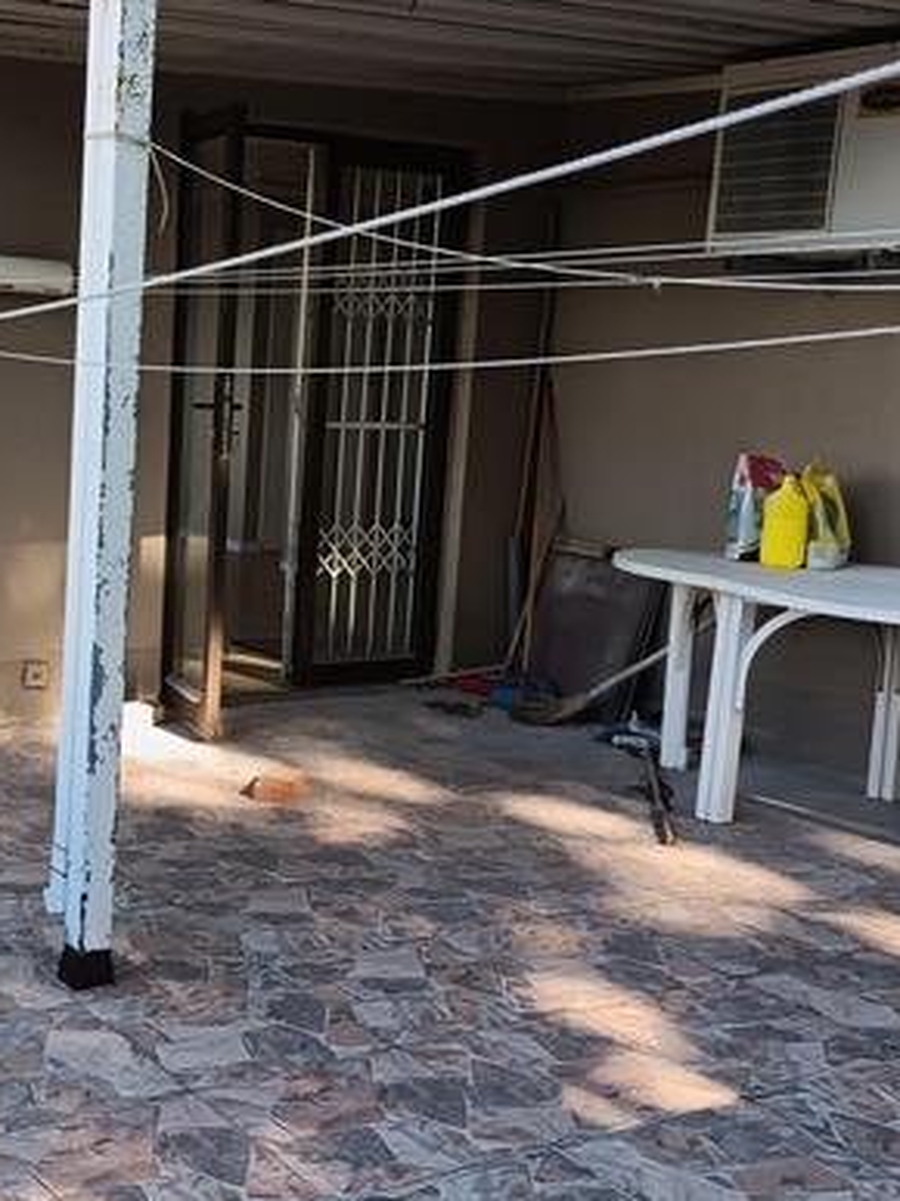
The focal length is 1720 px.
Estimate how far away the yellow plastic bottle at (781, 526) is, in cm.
527.8
